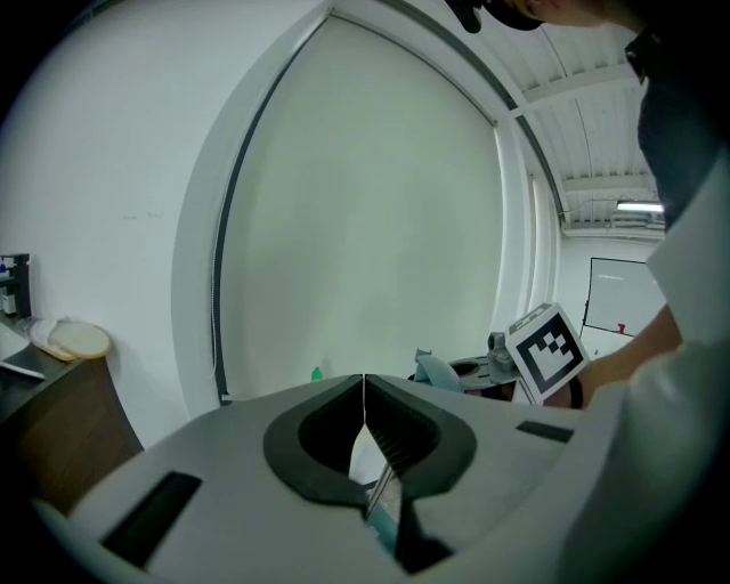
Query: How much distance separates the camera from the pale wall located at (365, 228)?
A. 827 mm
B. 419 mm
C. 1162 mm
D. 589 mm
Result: D
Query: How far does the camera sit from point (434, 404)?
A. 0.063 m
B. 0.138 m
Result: A
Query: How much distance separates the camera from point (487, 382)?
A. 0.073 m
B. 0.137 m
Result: B
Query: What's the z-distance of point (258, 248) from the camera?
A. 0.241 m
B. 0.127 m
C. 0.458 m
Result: C
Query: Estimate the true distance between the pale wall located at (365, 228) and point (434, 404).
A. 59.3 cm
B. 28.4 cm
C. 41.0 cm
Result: A
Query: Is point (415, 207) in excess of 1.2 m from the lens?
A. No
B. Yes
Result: A
